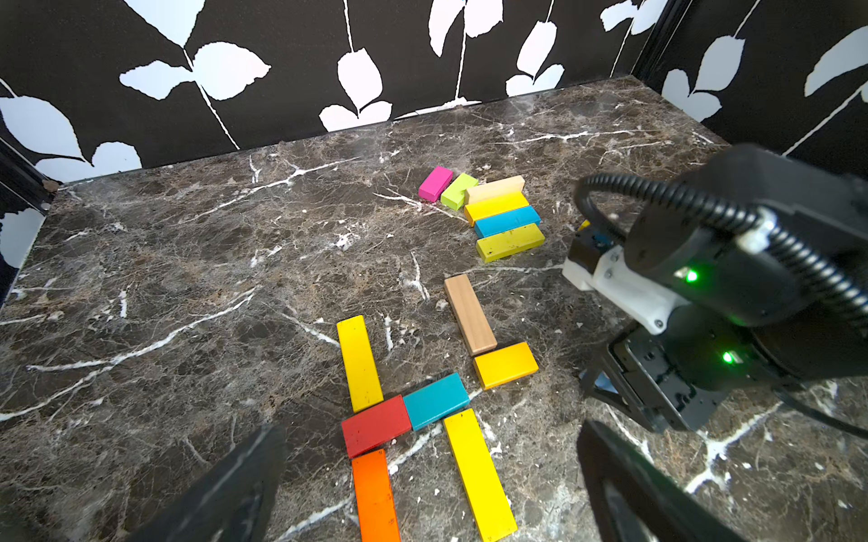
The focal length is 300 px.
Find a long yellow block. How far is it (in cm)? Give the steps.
Position in the image: (489, 505)
Edges: (463, 482), (495, 470)
Apparent span = √((495 - 463)² + (482 - 470)²) = 34 px
True span ≈ 2.9 cm
Distance from the camera = focal length × true span / apparent span = 300 × 2.9 / 34 = 25.6 cm
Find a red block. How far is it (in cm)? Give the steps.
Position in the image: (378, 424)
Edges: (345, 441), (406, 411)
Apparent span = √((406 - 345)² + (441 - 411)²) = 68 px
True span ≈ 5.8 cm
Distance from the camera = focal length × true span / apparent span = 300 × 5.8 / 68 = 25.6 cm
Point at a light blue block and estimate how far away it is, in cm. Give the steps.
Position in the image: (441, 398)
Edges: (408, 414), (464, 388)
Apparent span = √((464 - 408)² + (414 - 388)²) = 62 px
True span ≈ 5.8 cm
Distance from the camera = focal length × true span / apparent span = 300 × 5.8 / 62 = 28.1 cm
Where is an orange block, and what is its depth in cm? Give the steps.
Position in the image: (375, 501)
Edges: (356, 500), (392, 495)
Apparent span = √((392 - 356)² + (500 - 495)²) = 36 px
True span ≈ 2.9 cm
Distance from the camera = focal length × true span / apparent span = 300 × 2.9 / 36 = 24.2 cm
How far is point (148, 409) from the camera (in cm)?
29.7
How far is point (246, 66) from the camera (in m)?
0.47
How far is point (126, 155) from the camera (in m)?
0.50
